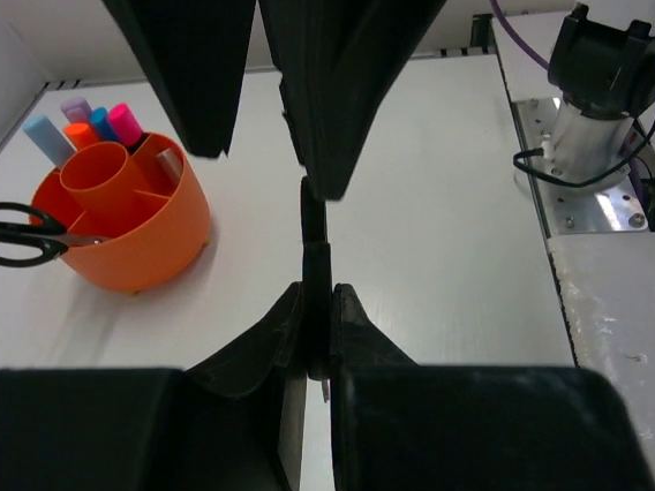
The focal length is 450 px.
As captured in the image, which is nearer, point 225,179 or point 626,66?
point 626,66

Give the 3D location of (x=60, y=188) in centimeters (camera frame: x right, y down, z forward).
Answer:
(-26.4, -5.6, 44.8)

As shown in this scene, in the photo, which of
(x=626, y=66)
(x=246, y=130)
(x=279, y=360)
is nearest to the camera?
(x=279, y=360)

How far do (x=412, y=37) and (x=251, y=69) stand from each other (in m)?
0.621

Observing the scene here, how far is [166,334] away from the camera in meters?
0.421

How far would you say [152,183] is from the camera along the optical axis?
467mm

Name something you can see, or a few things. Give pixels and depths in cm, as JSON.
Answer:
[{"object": "orange tub", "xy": [138, 233], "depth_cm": 38.2}]

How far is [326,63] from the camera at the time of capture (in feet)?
0.310

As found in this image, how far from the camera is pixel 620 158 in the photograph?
17.21 inches

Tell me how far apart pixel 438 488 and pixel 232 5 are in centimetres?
11.6

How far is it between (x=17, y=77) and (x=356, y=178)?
61.8cm

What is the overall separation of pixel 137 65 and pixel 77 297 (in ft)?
1.551

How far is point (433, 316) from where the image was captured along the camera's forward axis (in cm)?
39.1

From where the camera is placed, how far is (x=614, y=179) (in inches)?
17.17

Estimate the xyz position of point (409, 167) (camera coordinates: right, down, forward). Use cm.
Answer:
(9.3, -8.7, 50.4)

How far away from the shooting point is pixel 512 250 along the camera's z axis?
1.374 ft

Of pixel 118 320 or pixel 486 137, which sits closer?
pixel 118 320

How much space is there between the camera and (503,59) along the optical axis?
588mm
